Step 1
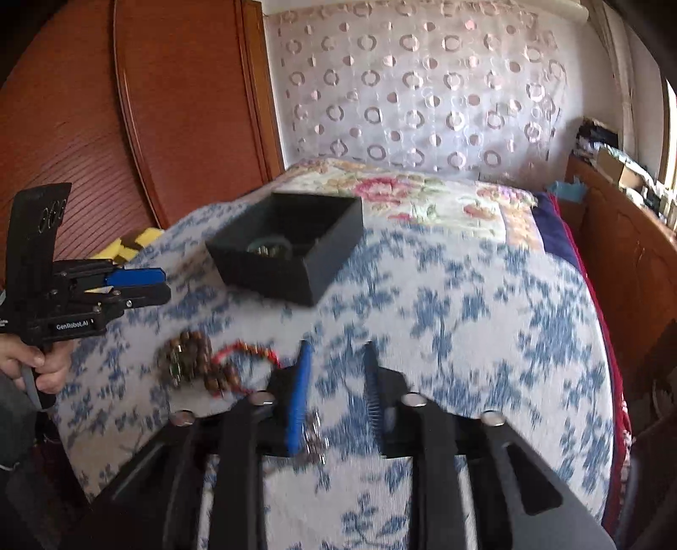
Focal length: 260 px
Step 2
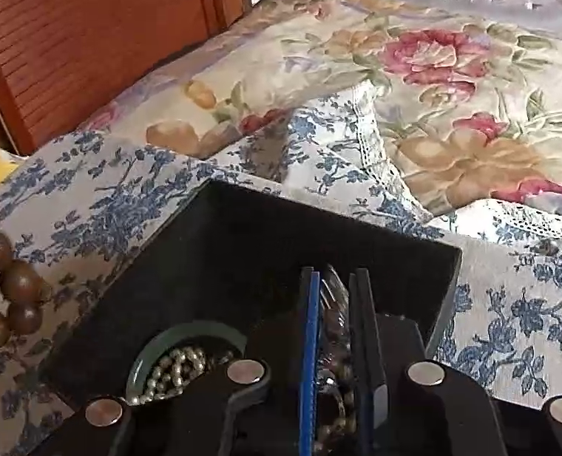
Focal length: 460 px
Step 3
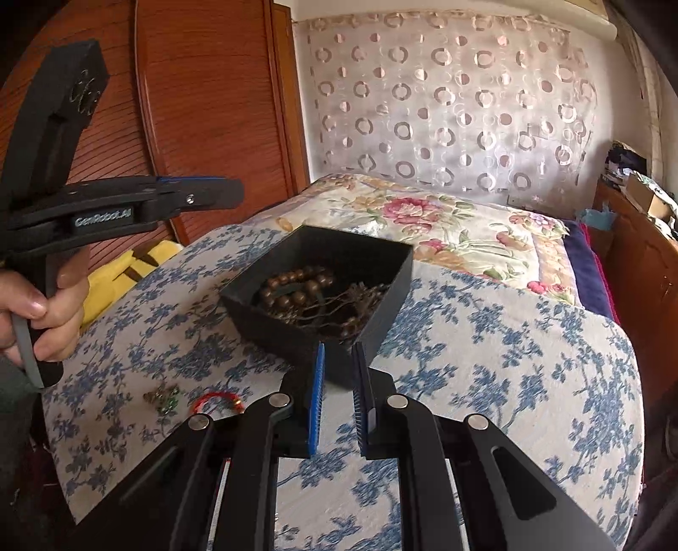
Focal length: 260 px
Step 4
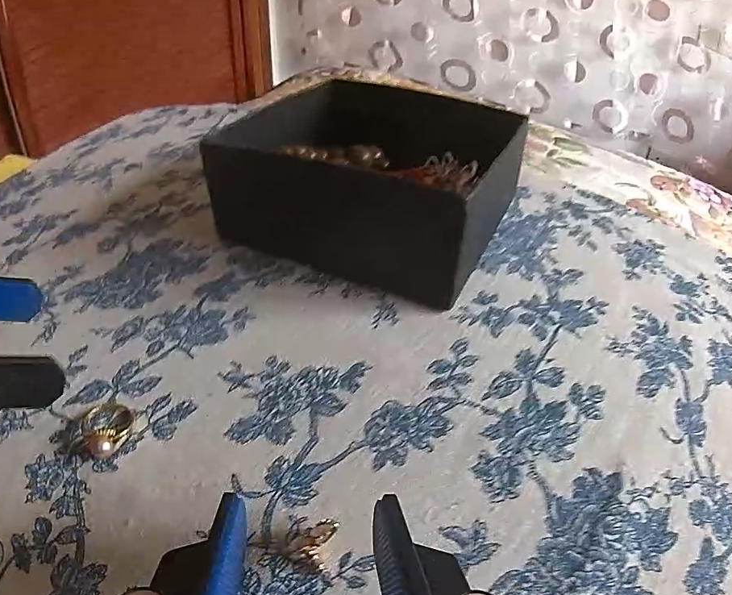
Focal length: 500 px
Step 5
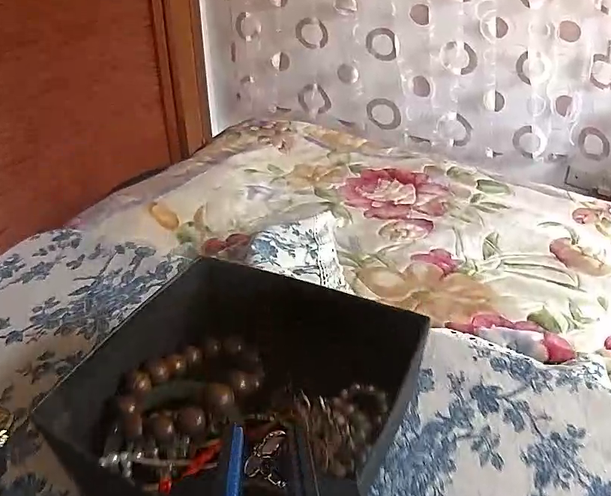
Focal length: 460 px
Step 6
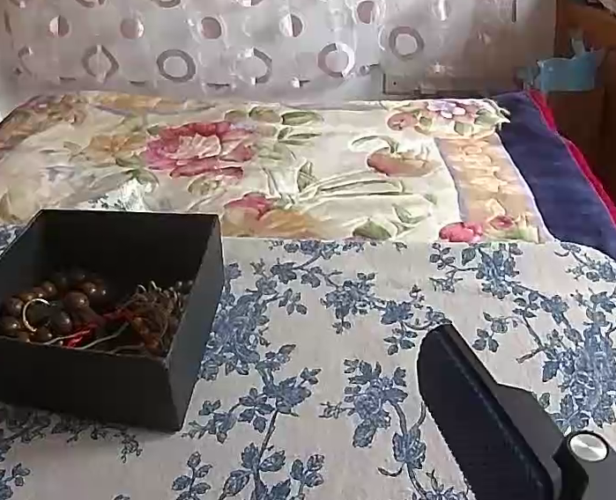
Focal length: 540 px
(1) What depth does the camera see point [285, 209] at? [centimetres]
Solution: 98.5 centimeters
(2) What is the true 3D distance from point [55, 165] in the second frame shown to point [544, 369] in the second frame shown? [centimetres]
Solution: 39.6 centimeters
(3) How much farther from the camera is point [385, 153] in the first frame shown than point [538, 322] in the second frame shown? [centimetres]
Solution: 172.3 centimeters
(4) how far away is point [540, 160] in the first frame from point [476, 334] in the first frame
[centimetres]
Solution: 208.4 centimeters
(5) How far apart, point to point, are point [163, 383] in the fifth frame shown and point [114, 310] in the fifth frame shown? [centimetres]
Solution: 11.1 centimeters
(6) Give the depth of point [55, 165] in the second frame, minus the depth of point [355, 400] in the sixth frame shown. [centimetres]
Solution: 8.4 centimeters
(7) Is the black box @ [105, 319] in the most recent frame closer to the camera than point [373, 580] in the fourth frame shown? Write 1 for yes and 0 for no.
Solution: 0
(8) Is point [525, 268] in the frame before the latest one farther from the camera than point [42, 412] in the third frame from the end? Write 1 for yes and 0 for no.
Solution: 1
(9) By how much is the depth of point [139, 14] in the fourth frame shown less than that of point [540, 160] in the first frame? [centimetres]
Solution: 42.9 centimeters
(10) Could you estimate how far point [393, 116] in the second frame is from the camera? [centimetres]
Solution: 82.0 centimeters
